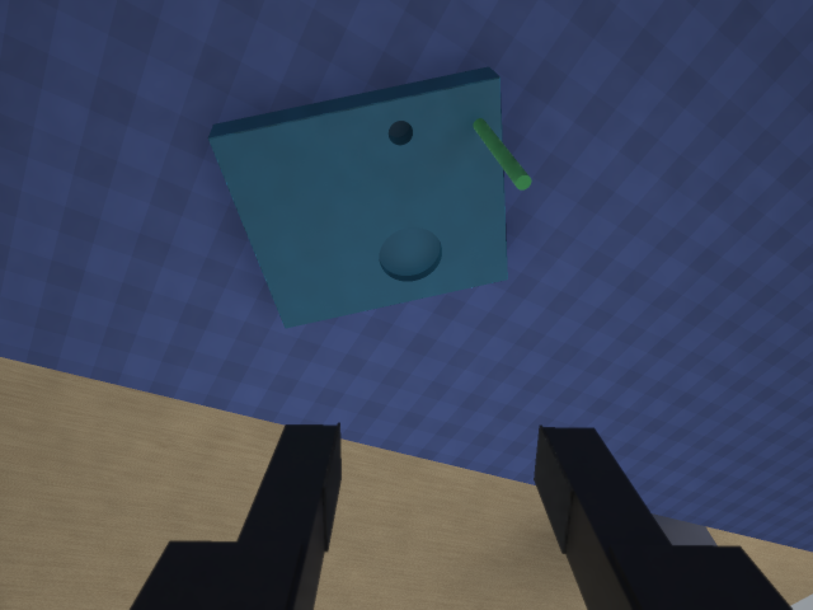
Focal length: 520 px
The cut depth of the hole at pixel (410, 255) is 0.5 cm.
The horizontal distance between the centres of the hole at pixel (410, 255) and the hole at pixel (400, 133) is 6.1 cm.
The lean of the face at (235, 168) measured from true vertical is 90°.
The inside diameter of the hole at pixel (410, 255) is 3.1 cm.
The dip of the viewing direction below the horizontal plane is 51°.
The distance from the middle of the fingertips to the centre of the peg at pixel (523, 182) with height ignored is 5.6 cm.
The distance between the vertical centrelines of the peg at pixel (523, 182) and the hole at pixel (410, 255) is 6.8 cm.
